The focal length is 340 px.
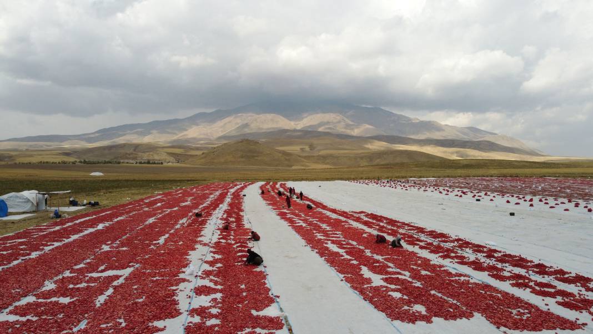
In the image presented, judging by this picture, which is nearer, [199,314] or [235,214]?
[199,314]

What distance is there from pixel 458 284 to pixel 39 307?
11.1 m

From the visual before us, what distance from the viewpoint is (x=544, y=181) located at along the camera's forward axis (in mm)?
57469

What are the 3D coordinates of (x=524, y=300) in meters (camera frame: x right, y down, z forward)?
(5.88, 3.45, 8.84)

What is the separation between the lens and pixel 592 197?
1335 inches

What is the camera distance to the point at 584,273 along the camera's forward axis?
36.4 feet

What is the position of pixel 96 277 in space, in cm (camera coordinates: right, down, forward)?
(-620, 342, 1064)

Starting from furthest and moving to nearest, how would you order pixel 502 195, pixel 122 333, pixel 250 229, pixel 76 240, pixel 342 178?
pixel 342 178
pixel 502 195
pixel 250 229
pixel 76 240
pixel 122 333

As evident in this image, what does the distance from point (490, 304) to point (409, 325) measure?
262 cm

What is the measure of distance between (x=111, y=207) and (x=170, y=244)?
54.6ft

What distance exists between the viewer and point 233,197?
37.2 m

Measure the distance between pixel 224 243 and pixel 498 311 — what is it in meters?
10.8

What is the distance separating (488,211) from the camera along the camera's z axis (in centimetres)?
2538

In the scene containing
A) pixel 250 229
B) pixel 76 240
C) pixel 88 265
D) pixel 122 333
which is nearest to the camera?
pixel 122 333

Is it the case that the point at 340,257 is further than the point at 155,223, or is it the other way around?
the point at 155,223

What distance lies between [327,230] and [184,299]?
10.6 metres

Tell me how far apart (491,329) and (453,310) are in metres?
0.97

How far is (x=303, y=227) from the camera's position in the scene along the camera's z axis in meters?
19.5

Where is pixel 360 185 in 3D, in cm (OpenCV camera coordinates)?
(1010, 291, 5459)

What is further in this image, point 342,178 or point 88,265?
point 342,178

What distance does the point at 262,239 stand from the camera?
16.5 metres

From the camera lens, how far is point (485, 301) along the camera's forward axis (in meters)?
8.77

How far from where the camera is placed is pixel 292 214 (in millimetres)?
24438
